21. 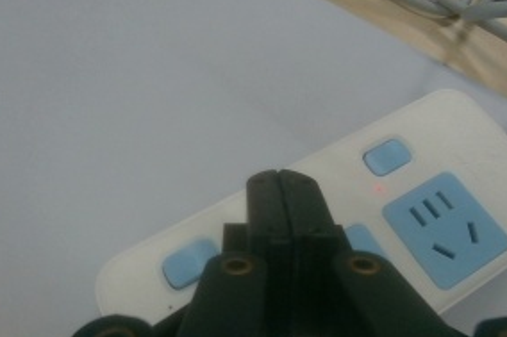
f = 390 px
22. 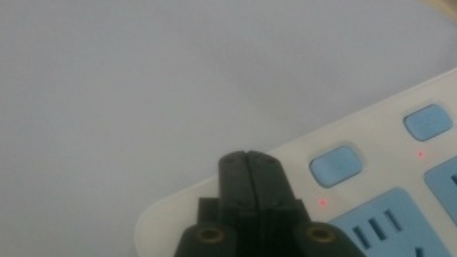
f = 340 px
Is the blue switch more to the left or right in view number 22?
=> right
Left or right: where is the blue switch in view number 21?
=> right
